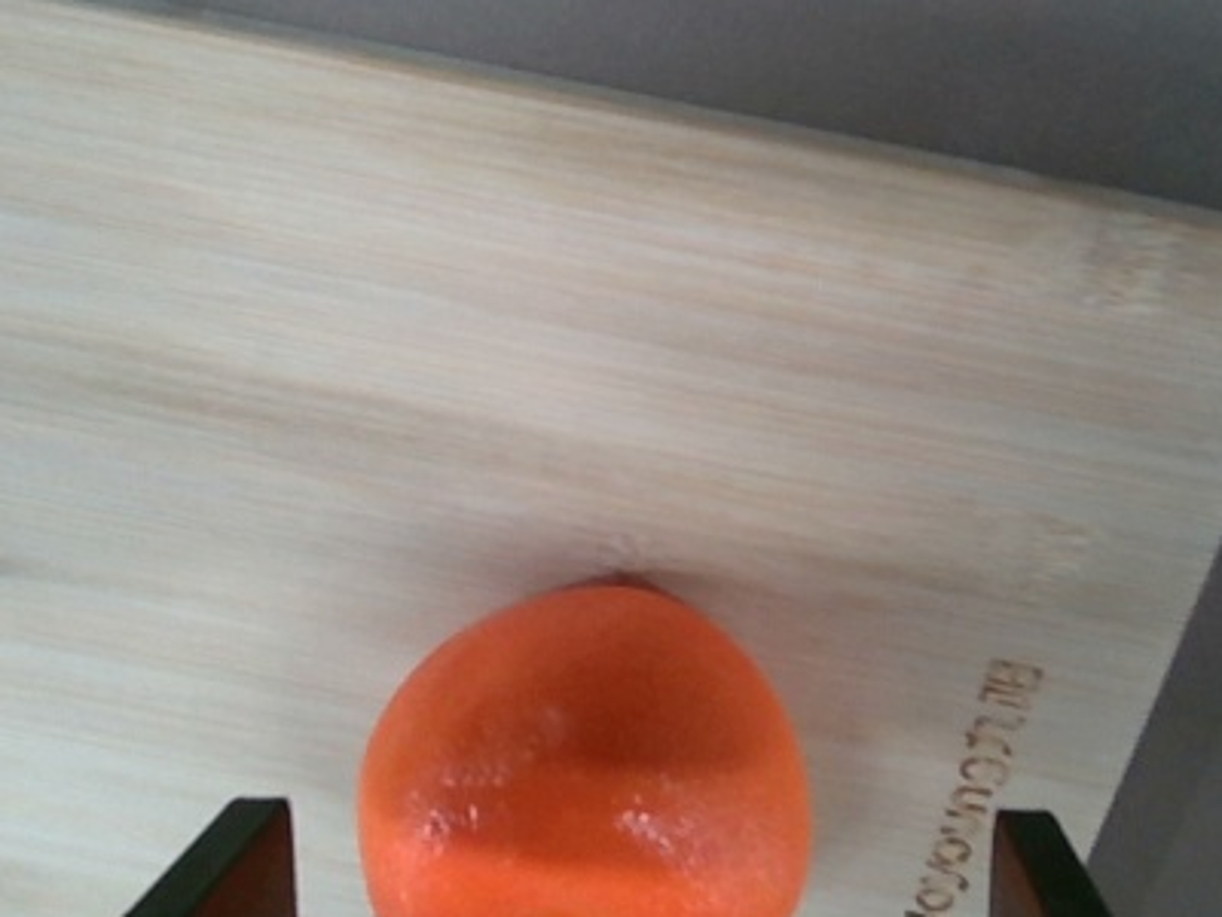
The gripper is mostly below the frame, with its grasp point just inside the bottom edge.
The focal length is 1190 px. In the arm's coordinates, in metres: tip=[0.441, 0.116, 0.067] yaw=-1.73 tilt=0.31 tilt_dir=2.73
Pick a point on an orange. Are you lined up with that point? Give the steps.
Orange: pixel (581, 796)
Going straight down, the gripper lands at: (655, 809)
Error right in the image ≈ -0.010 m
Error up in the image ≈ 0.001 m
Image right, in the arm's axes = (cos(yaw), sin(yaw)) = (cos(-1.73), sin(-1.73)) = (-0.159, -0.987)
Image up, in the arm's axes = (-sin(yaw), cos(yaw)) = (0.987, -0.159)
Move = error right × image right + error up × image up = -0.010 × (-0.159, -0.987) + 0.001 × (0.987, -0.159) = (0.003, 0.010) m
Goal = tip + move = (0.441, 0.116) + (0.003, 0.010) = (0.444, 0.126) m
Distance to move = √(0.003² + 0.010²) = 0.010 m
Lined up (within 0.02 m)? 0.010 < 0.02, so yes
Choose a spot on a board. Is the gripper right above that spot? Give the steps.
Board: pixel (215, 359)
Going straight down, the gripper lands at: (655, 809)
Error right in the image ≈ -0.080 m
Error up in the image ≈ 0.054 m
Image right, in the arm's axes = (cos(yaw), sin(yaw)) = (cos(-1.73), sin(-1.73)) = (-0.159, -0.987)
Image up, in the arm's axes = (-sin(yaw), cos(yaw)) = (0.987, -0.159)
Move = error right × image right + error up × image up = -0.080 × (-0.159, -0.987) + 0.054 × (0.987, -0.159) = (0.066, 0.070) m
Goal = tip + move = (0.441, 0.116) + (0.066, 0.070) = (0.507, 0.186) m
Distance to move = √(0.066² + 0.070²) = 0.096 m
Lined up (within 0.02 m)? 0.096 ≥ 0.02, so no
